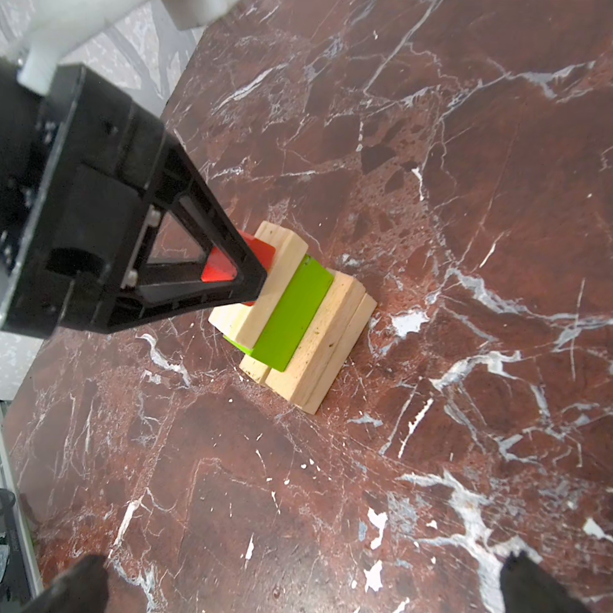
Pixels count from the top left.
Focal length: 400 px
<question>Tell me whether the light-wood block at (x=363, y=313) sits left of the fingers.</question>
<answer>no</answer>
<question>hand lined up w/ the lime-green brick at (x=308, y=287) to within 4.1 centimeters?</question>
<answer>yes</answer>
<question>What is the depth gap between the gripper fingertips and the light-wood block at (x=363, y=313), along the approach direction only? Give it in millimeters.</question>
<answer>158 millimeters</answer>
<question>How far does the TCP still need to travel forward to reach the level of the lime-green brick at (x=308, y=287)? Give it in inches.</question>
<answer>5.8 inches</answer>
